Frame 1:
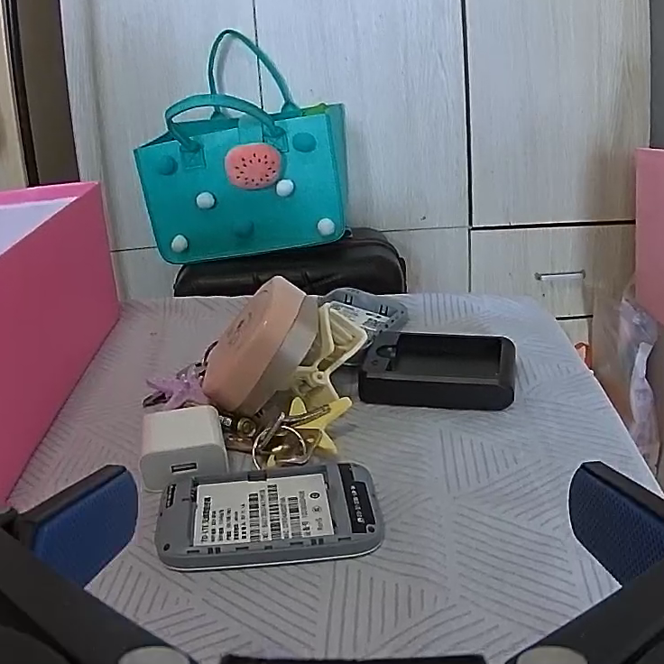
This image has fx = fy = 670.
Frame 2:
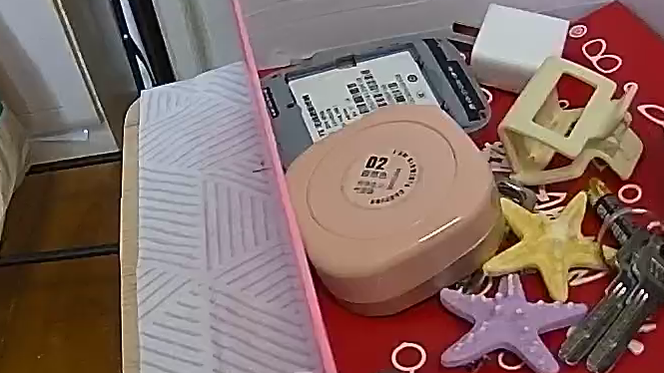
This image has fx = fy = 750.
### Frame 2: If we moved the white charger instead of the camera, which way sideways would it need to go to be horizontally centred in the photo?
Left

